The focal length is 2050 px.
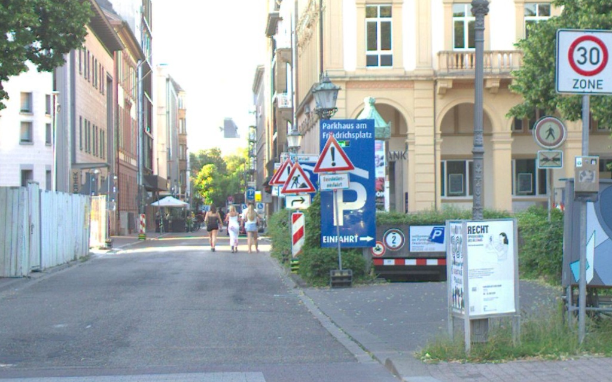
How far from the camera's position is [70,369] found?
18.5 metres

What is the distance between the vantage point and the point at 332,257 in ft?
134

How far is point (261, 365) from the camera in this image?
60.9 feet

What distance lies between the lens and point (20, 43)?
40.2 m

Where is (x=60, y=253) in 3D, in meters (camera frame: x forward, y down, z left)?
(51.56, 1.57, 6.20)

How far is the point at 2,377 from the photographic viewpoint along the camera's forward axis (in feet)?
58.3

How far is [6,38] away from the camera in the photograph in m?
47.2

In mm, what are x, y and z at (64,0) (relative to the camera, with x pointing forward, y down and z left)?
(41408, -3834, 4889)

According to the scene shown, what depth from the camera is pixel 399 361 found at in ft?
62.5

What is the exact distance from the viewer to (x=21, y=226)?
4547 centimetres

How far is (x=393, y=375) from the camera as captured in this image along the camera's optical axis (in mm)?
17342

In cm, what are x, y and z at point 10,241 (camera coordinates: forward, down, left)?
(4545, 111, 658)
